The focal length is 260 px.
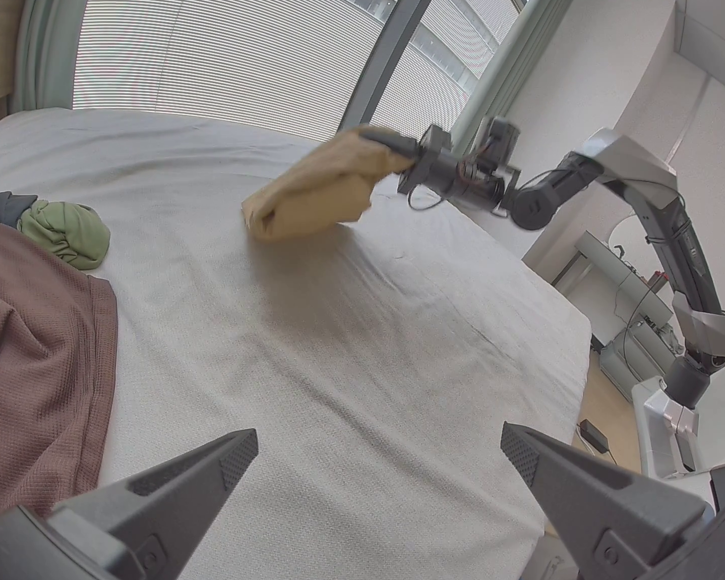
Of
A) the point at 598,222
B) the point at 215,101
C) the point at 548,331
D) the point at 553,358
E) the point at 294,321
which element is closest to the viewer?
the point at 294,321

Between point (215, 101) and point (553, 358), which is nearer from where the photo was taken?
point (553, 358)

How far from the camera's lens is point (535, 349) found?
477 mm

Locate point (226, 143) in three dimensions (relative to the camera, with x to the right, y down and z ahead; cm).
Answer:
(-39.5, -42.6, 65.3)

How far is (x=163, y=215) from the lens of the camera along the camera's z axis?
32.1 cm

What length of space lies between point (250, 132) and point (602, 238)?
2.771 meters

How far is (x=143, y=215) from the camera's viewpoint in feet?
0.995

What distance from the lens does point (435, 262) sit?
574 millimetres

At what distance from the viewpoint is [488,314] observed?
497 millimetres

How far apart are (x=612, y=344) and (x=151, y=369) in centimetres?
294.0

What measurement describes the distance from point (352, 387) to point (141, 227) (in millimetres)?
344

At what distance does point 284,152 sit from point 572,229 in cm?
246.9

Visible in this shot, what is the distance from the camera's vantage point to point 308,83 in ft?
3.642

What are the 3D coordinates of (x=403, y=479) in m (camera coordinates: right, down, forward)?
(0.035, 0.167, 0.195)

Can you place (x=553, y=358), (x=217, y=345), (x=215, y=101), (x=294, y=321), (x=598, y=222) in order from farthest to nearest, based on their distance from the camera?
(x=598, y=222) > (x=215, y=101) > (x=553, y=358) > (x=294, y=321) > (x=217, y=345)

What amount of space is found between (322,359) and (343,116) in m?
1.525

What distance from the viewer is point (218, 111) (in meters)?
0.957

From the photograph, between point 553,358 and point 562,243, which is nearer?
point 553,358

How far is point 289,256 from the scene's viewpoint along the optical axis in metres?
0.376

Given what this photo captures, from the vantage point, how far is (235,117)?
1.028 metres

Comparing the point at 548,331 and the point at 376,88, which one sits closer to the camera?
the point at 548,331

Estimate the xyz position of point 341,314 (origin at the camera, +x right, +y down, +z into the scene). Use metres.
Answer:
(-0.027, 0.031, 0.332)

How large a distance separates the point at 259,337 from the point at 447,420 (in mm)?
224
